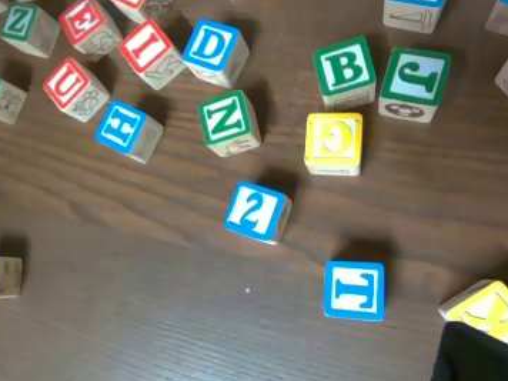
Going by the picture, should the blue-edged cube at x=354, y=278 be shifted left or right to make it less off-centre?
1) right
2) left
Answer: 2)
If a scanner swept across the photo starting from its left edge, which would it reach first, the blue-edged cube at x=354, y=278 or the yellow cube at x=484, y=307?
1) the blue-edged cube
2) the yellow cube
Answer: 1)
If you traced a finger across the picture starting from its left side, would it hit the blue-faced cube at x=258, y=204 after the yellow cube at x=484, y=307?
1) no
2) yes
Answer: 1)
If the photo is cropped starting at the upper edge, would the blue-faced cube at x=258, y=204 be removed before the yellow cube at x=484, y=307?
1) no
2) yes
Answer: 2)
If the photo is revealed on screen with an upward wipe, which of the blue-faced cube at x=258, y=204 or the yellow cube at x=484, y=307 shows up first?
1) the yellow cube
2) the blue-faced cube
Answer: 1)
